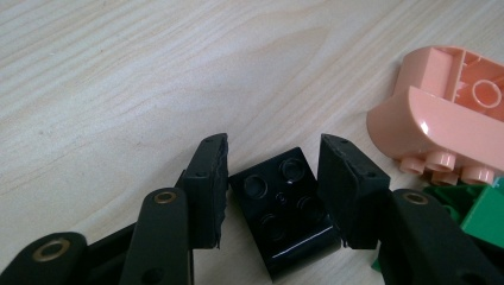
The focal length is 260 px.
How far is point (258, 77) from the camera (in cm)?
13.0
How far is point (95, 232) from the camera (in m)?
0.110
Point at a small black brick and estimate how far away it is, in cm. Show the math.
Location: (284, 206)
Edge pixels: (263, 161), (306, 258)
Span in pixels = √((306 - 263)² + (258 - 161)²) = 106 px
True span ≈ 4.2 cm
Distance = focal length · true span / span in pixels = 260 · 4.2 / 106 = 10.3 cm
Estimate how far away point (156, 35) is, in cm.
13.1
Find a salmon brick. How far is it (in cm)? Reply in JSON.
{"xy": [446, 119], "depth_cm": 9.7}
